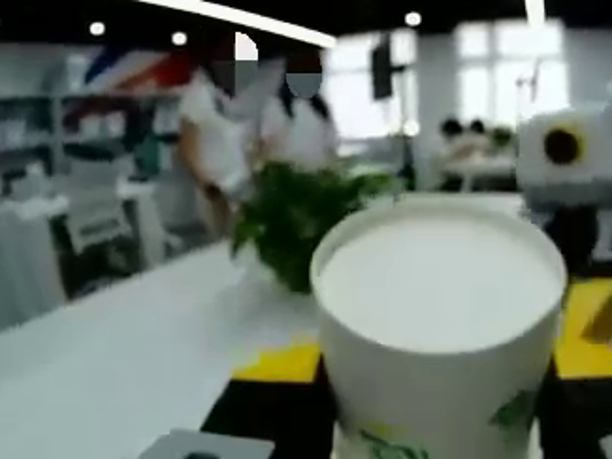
Question: Depth-wise, which is further back, the surface at x=183, y=151 or the surface at x=590, y=31?
Answer: surface at x=590, y=31

Question: How far away does the surface at x=462, y=174 sit from the point where this was shot, in m?
Answer: 3.32

Question: Order the surface at x=110, y=377 and the surface at x=123, y=100 by distance to the camera: which is closest?
Answer: surface at x=110, y=377

Question: How far is it from the surface at x=134, y=273 over to the surface at x=462, y=174, in m?
Answer: 2.98

